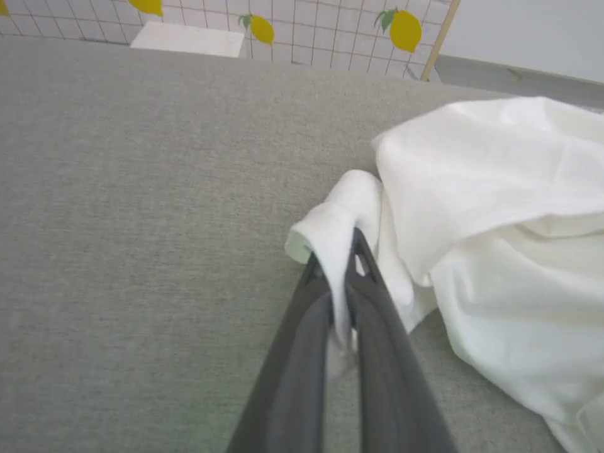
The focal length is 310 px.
How distant is the surface at <530, 165> from the surface at <243, 253>?
[A] 6 in [B] 10 in
Answer: A
Please report the distance between the lens and the surface at <243, 253>.
[A] 7 in [B] 13 in
Answer: A
In this picture, how far from the camera is the surface at <181, 311>?
[A] 25 in [B] 12 in [C] 6 in [D] 51 in
Answer: C
What's the distance between the surface at <49, 352> and the surface at <181, 311>?
[A] 2 in [B] 1 in
Answer: A
What depth would a depth sensor at the camera report for the surface at <530, 165>?
[A] 2 in [B] 5 in
Answer: B
What's the depth of the surface at <84, 394> in this frame?
[A] 10 in [B] 5 in
Answer: B
Which one is deeper in the image, the surface at <49, 352> or the surface at <22, 240>?
[A] the surface at <49, 352> [B] the surface at <22, 240>
Answer: B
How far is the surface at <54, 328> from me, looking through this camera?
[A] 10 in [B] 6 in [C] 3 in [D] 18 in
Answer: B
